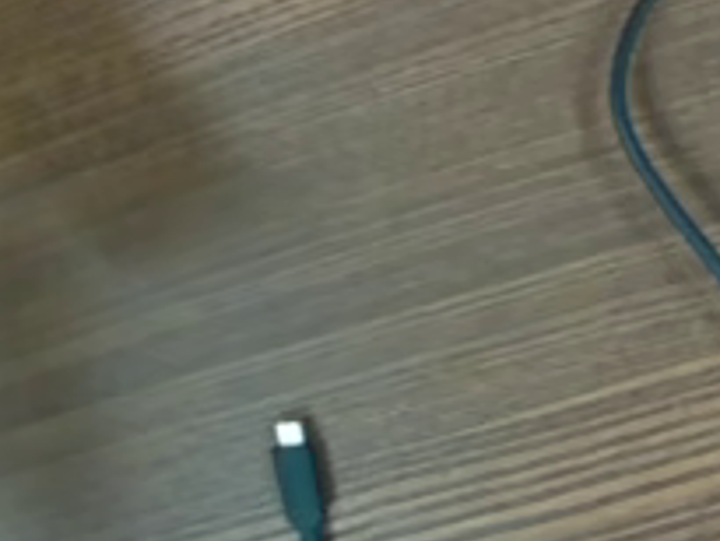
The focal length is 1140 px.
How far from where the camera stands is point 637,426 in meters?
0.305

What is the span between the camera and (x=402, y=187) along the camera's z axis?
0.308 metres

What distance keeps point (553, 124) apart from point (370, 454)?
0.103m

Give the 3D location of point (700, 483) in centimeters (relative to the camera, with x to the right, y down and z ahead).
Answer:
(9.2, 5.7, 30.3)

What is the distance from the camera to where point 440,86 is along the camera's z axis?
30.3 centimetres

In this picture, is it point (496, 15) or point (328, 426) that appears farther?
point (328, 426)

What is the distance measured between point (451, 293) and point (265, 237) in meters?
0.054

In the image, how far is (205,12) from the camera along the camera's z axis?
31.3 cm

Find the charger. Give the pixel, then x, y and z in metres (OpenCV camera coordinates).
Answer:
[296, 483], at (-0.018, 0.060, 0.319)

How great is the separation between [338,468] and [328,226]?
6.9 cm

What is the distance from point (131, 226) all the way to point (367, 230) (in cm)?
6.8

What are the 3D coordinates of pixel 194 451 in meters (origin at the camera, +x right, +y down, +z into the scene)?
(-0.048, 0.053, 0.330)

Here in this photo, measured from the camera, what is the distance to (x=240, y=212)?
31.8cm

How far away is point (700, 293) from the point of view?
0.297 metres

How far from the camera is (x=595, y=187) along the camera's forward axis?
11.77 inches

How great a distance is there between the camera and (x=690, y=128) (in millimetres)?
293

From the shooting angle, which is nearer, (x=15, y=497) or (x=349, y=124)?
(x=349, y=124)
